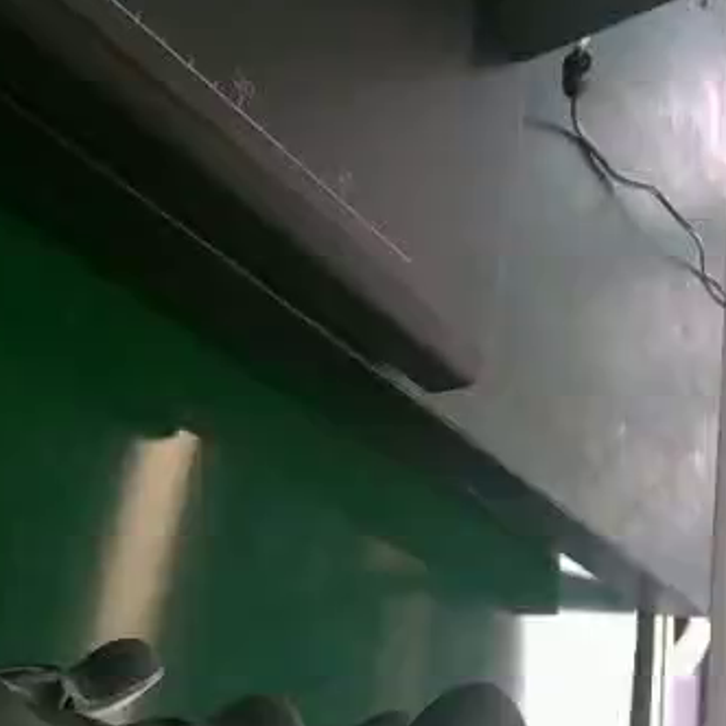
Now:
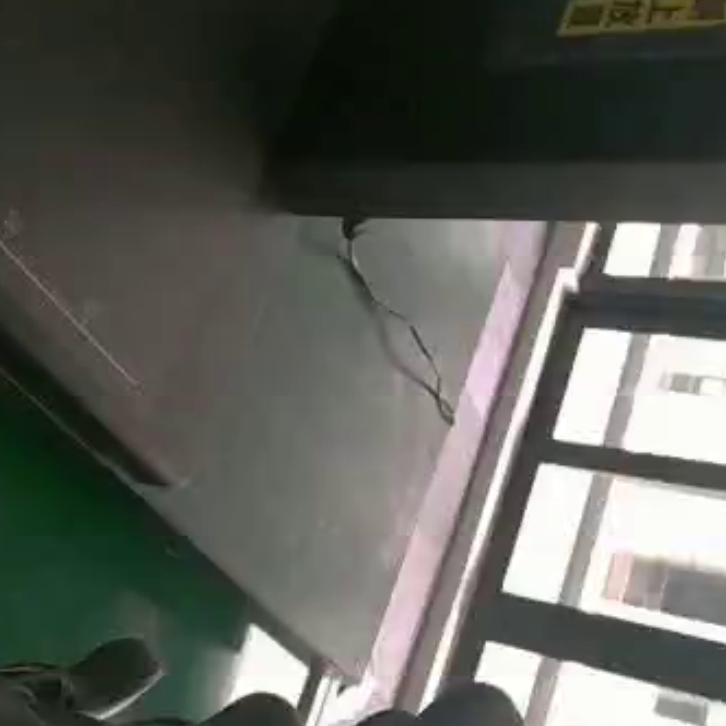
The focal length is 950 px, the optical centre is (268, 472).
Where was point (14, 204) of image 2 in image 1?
[239, 62]
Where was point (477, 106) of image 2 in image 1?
out of view
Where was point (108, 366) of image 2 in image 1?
[374, 243]
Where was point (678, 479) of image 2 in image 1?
out of view
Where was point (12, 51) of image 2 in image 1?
out of view
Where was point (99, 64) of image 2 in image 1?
out of view
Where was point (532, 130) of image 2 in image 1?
out of view
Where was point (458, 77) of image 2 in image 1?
out of view
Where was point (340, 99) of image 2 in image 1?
out of view
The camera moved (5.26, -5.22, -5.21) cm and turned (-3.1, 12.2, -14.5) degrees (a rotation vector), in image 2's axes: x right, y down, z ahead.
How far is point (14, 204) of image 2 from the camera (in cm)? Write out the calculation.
In image 1: (239, 62)
Lens distortion: small
Without the rotation = (239, 62) rotated by (3.1, -12.2, 14.5) degrees = (148, -28)
Parallax in y = -28 − 204 = -232 px
Pixels from centre = -28 − 472 = -500 px
Depth = (focal length × move down − pixels from centre × move ahead) / parallax = (950 × (-5.22) − (-500) × (-5.21)) / (-232) = (-4959 − 2605) / (-232) = -7564 / (-232) = 32.6 cm
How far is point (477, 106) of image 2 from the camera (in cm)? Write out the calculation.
In image 1: out of view, so can't triangulate
Depth by eye ≈ 41.5 cm
